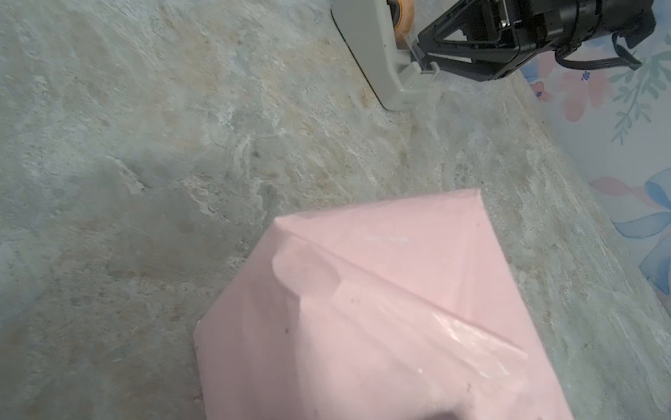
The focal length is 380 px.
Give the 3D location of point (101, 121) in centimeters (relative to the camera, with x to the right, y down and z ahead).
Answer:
(-13.0, -4.6, 21.8)

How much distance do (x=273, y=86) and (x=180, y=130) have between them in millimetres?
89

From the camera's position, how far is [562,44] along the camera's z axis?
1.126ft

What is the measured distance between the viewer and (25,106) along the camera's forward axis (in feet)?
0.658

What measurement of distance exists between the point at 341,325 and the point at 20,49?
0.763 ft

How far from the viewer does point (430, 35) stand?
345 millimetres

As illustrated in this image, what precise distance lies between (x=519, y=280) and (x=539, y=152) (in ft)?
0.742

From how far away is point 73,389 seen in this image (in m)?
0.162

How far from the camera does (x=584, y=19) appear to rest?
325mm

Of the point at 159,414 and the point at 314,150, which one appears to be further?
the point at 314,150

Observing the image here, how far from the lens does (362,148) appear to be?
0.328m

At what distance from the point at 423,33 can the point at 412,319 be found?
12.08 inches

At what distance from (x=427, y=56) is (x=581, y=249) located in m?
0.305

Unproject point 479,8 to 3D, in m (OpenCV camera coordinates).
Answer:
(0.127, -0.165, 0.342)

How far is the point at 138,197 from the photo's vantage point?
0.691 ft

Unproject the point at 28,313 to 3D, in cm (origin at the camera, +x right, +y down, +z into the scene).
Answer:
(-13.1, 4.1, 16.5)

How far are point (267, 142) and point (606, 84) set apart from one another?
22.35 inches

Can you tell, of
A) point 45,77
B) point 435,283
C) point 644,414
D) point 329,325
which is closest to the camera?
point 329,325

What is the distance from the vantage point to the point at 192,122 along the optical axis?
249mm

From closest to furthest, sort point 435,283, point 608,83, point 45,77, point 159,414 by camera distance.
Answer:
point 435,283 < point 159,414 < point 45,77 < point 608,83

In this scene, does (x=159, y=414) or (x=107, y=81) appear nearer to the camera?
(x=159, y=414)

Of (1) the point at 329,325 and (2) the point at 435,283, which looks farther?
(2) the point at 435,283

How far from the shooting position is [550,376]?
11.8 cm
